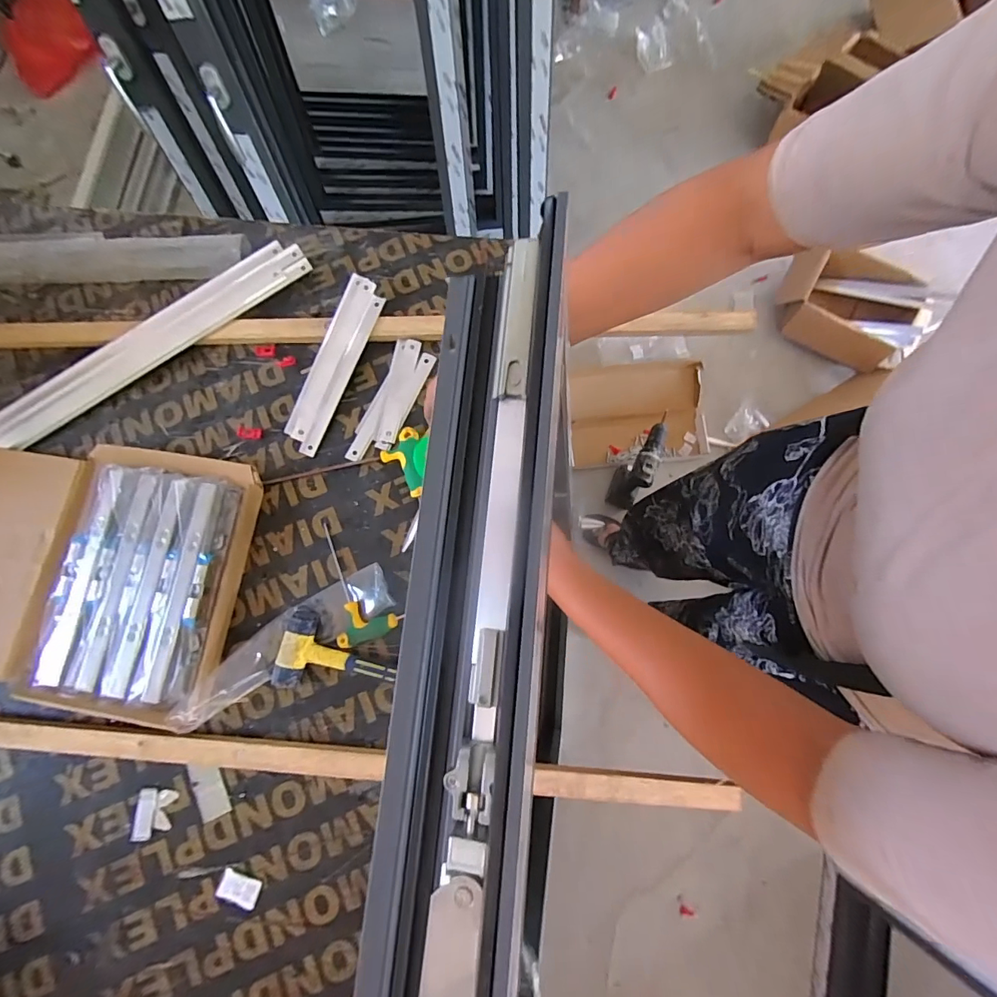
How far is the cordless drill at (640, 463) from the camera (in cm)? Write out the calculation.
Edge pixels: (666, 429), (605, 503)
Physical size ~ 26.5 cm
Size in pixels = sqrt((666 - 605)**2 + (503 - 429)**2) = 96 px
Focal length ~ 450 px
Depth = focal length * physical size / size in pixels = 450 * 26.5 / 96 = 124.2 cm
